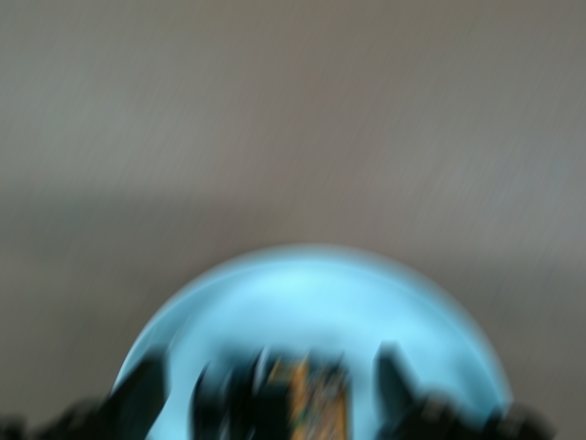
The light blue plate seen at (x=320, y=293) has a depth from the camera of 0.17 m.
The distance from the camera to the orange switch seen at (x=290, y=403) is 0.15 m.
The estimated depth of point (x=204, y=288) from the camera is 0.16 m.
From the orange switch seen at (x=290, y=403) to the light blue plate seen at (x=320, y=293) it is 0.05 m.
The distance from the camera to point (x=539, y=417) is 0.17 m.
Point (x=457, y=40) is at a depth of 0.16 m.
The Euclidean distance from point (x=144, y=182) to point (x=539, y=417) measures 0.23 m.
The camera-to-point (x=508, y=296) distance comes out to 0.17 m.
